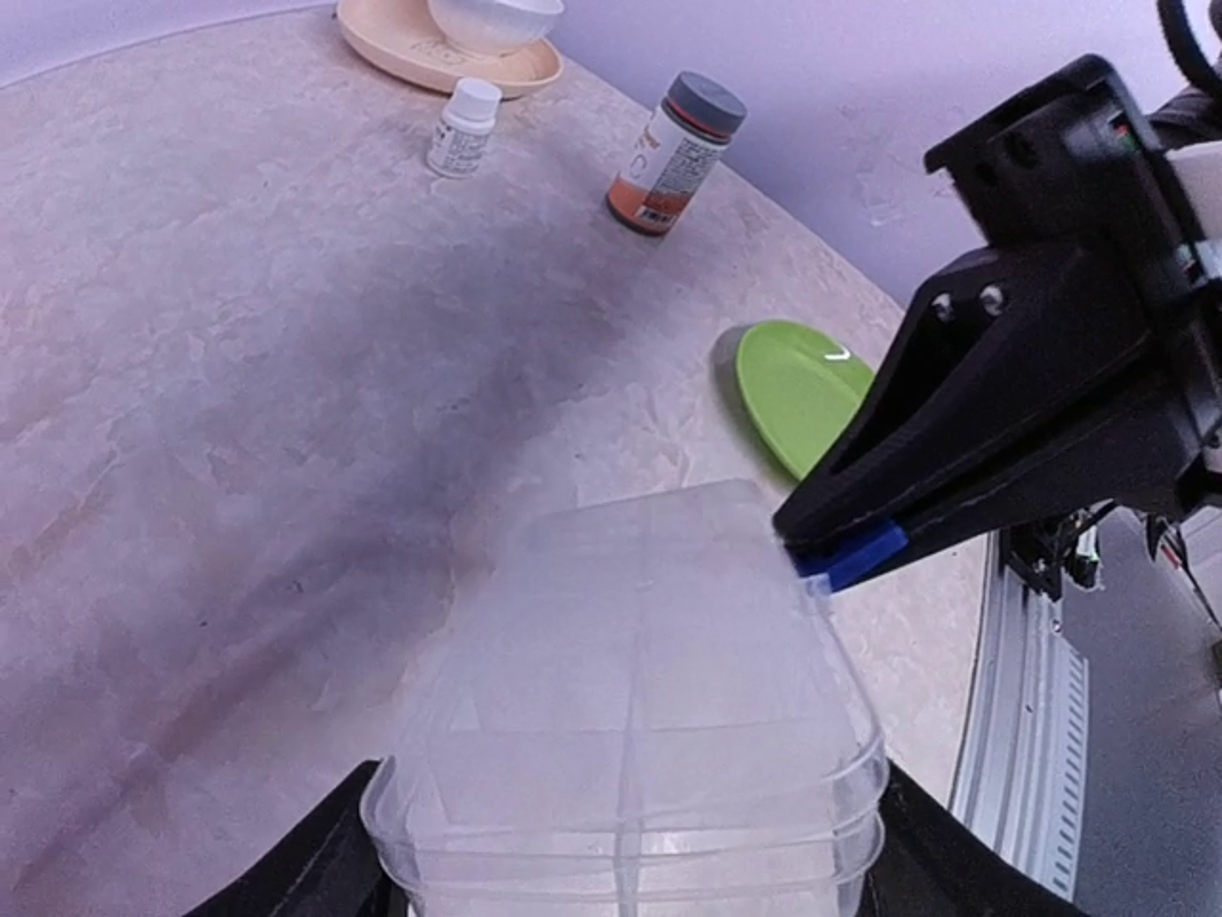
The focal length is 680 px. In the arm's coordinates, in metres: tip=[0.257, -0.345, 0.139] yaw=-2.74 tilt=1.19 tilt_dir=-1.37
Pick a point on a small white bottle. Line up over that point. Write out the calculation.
Small white bottle: pixel (468, 115)
Going straight down, the gripper lands at: (444, 856)
Gap right in the picture: about -0.056 m, after correcting for the viewing angle (in raw pixels, the point is right of the landing spot)
Gap up in the picture: about 0.364 m
Picture right, in the arm's axes = (cos(yaw), sin(yaw)) = (cos(-2.74), sin(-2.74)) = (-0.920, -0.391)
Picture up, in the arm's axes = (-sin(yaw), cos(yaw)) = (0.391, -0.920)
Move = gap right * picture right + gap up * picture up = -0.056 * (-0.920, -0.391) + 0.364 * (0.391, -0.920) = (0.194, -0.313) m
Target = tip + move = (0.257, -0.345) + (0.194, -0.313) = (0.451, -0.658) m
Distance to move = sqrt(0.194^2 + (-0.313)^2) = 0.368 m
Lined up before moving (within 0.02 m)? 0.368 >= 0.02, so no
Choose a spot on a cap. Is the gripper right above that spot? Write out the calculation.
Cap: pixel (697, 96)
Going straight down, the gripper lands at: (444, 856)
Gap right in the picture: about 0.068 m
Gap up in the picture: about 0.388 m
Picture right, in the arm's axes = (cos(yaw), sin(yaw)) = (cos(-2.74), sin(-2.74)) = (-0.920, -0.391)
Picture up, in the arm's axes = (-sin(yaw), cos(yaw)) = (0.391, -0.920)
Move = gap right * picture right + gap up * picture up = 0.068 * (-0.920, -0.391) + 0.388 * (0.391, -0.920) = (0.089, -0.384) m
Target = tip + move = (0.257, -0.345) + (0.089, -0.384) = (0.346, -0.729) m
Distance to move = sqrt(0.089^2 + (-0.384)^2) = 0.394 m
Lined up (within 0.02 m)? 0.394 >= 0.02, so no
